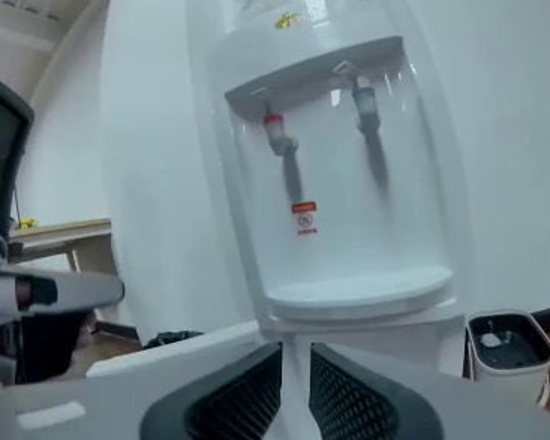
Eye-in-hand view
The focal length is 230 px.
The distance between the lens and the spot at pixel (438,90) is 8 inches.
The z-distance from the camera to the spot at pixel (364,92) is 8 inches.
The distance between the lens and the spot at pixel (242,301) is 21 inches.
